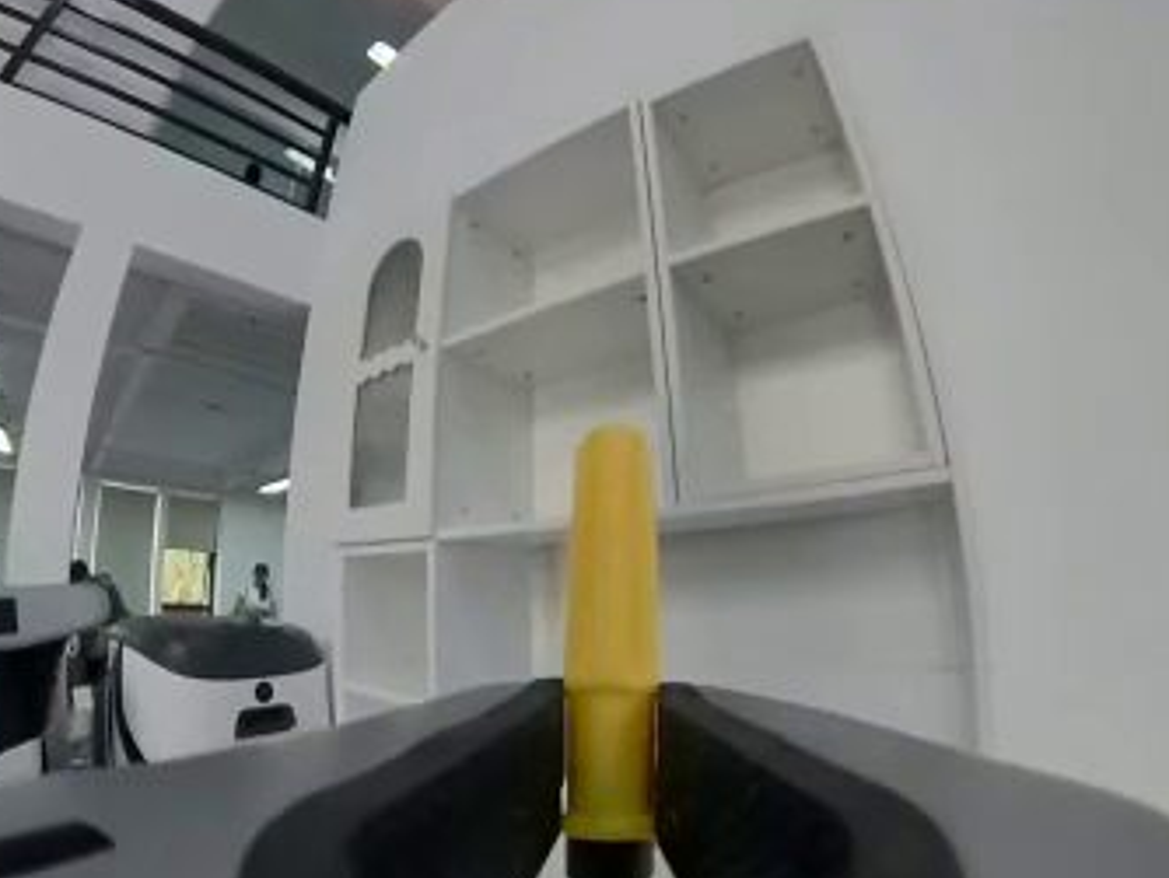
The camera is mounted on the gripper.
How wide is the yellow handle at (614, 522) from the gripper's point of view? Answer in centimetres.
=> 2.0
